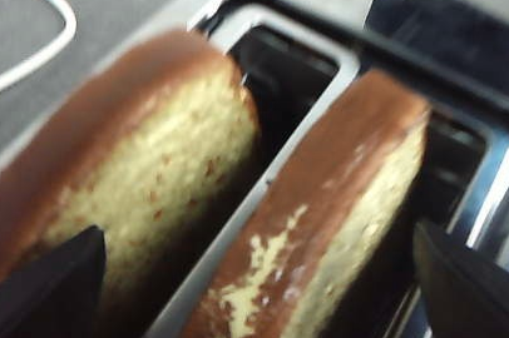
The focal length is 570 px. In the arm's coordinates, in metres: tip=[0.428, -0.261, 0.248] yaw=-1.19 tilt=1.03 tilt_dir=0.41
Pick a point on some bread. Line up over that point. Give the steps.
Bread: at (325, 213)
Spot straight below the gripper: (266, 238)
Gap right in the picture ~ 0.013 m
Gap up in the picture ~ 0.002 m
Picture right, in the arm's axes = (cos(yaw), sin(yaw)) = (cos(-1.19), sin(-1.19)) = (0.372, -0.928)
Picture up, in the arm's axes = (-sin(yaw), cos(yaw)) = (0.928, 0.372)
Move = gap right * picture right + gap up * picture up = 0.013 * (0.372, -0.928) + 0.002 * (0.928, 0.372) = (0.007, -0.011) m
New position = tip + move = (0.428, -0.261) + (0.007, -0.011) = (0.435, -0.272) m
Length of the move = sqrt(0.007**2 + (-0.011)**2) = 0.013 m
Already lined up (within 0.02 m)? 0.013 < 0.02, so yes
